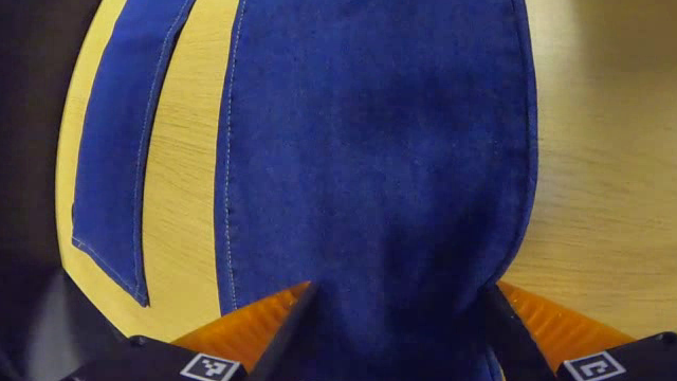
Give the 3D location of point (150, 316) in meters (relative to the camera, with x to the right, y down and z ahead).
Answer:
(-0.188, 0.146, 0.274)

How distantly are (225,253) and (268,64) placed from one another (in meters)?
0.14

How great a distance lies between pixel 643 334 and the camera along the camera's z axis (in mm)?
107

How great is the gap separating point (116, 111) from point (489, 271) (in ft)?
1.17

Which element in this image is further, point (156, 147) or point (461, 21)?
point (156, 147)

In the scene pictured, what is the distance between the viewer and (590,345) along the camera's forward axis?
75mm

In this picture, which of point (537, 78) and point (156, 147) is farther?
point (156, 147)

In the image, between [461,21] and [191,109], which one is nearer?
[461,21]

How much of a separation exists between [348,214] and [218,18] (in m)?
0.20

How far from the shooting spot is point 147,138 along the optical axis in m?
0.26

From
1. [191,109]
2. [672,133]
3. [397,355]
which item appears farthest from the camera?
[191,109]

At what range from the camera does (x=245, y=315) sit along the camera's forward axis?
12.9 cm

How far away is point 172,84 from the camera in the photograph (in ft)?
0.80

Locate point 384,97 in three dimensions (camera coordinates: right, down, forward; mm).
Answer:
(22, -51, 158)

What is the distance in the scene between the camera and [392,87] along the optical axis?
0.512ft

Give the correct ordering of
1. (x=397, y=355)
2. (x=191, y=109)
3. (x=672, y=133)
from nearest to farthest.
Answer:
(x=672, y=133) → (x=397, y=355) → (x=191, y=109)

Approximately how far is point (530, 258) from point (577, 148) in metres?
0.06

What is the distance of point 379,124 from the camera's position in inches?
6.31

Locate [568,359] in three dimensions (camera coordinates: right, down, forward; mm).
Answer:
(63, 62, 72)

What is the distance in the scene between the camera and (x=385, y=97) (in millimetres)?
158

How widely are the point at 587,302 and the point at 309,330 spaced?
0.13 meters

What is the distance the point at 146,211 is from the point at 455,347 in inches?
9.99

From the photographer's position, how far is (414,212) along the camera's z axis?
0.507ft
